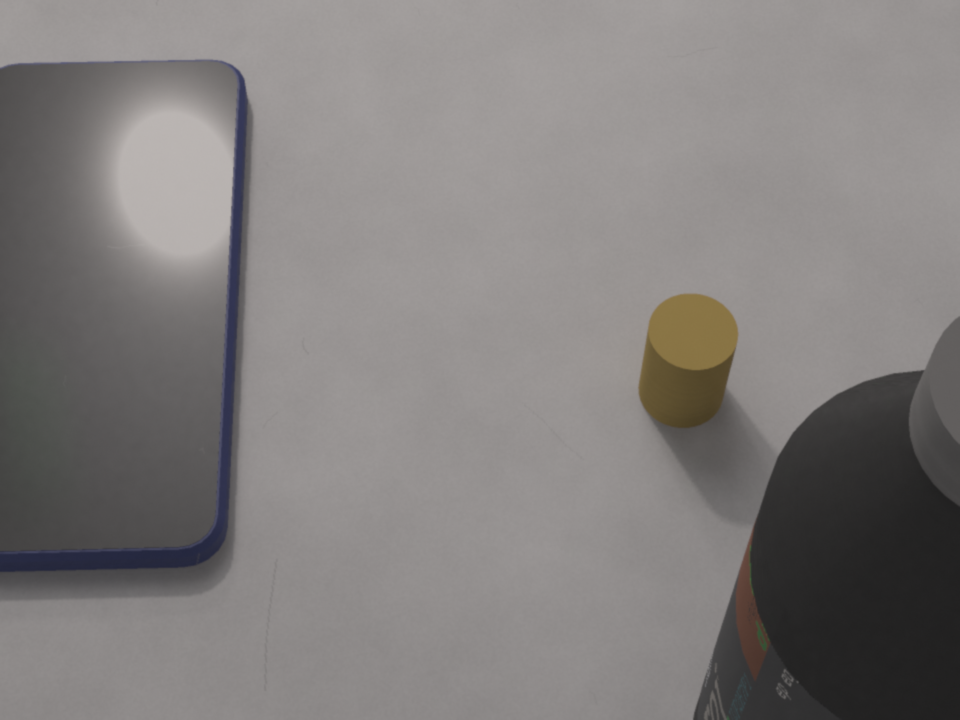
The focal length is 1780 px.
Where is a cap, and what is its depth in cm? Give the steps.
Location: (687, 360)
Edge pixels: (677, 427), (699, 294)
Apparent span = √((699 - 677)² + (427 - 294)²) = 135 px
Physical span ≈ 3.3 cm
Distance from the camera = focal length × physical span / apparent span = 1780 × 3.3 / 135 = 43.5 cm
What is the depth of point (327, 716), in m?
0.38
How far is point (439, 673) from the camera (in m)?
0.39
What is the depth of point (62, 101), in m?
0.46
